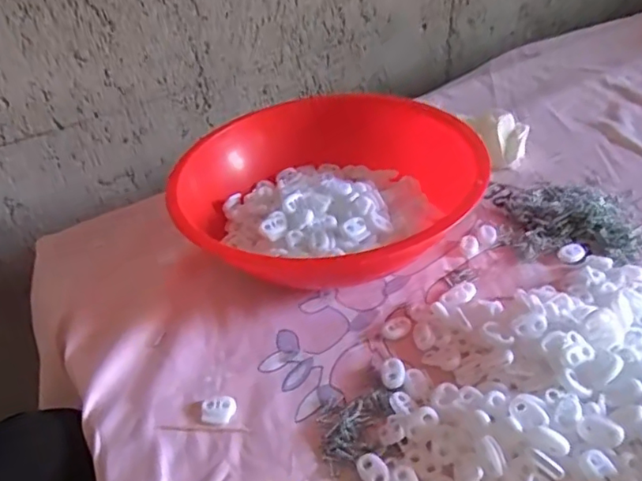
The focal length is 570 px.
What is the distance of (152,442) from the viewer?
358 millimetres

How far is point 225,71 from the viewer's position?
2.546ft

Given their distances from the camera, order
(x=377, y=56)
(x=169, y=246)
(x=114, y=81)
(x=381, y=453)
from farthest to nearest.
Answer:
1. (x=377, y=56)
2. (x=114, y=81)
3. (x=169, y=246)
4. (x=381, y=453)

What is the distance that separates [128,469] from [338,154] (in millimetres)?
328

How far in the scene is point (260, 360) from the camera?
404mm

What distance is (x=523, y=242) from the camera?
1.553ft

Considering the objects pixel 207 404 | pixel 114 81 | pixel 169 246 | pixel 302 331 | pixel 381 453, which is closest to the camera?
pixel 381 453

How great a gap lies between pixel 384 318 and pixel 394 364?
5.3cm

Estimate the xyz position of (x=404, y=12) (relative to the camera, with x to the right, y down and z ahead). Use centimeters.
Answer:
(12.9, -35.1, 87.9)

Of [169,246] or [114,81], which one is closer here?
[169,246]

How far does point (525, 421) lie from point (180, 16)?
24.33 inches

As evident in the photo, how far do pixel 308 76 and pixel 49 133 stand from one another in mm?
368

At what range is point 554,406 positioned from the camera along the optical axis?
12.69 inches

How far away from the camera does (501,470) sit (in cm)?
30.7

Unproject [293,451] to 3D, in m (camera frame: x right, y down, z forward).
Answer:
(-0.017, 0.128, 0.348)

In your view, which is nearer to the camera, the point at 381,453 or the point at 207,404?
the point at 381,453

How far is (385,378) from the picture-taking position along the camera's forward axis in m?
0.374

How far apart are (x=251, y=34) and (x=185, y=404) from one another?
1.798 feet

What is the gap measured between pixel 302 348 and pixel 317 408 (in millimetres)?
52

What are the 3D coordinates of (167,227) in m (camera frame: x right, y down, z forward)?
(-0.139, -0.012, 0.518)

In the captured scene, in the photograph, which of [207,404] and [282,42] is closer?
[207,404]

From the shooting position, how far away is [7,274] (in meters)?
0.748

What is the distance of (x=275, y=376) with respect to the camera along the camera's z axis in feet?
1.290
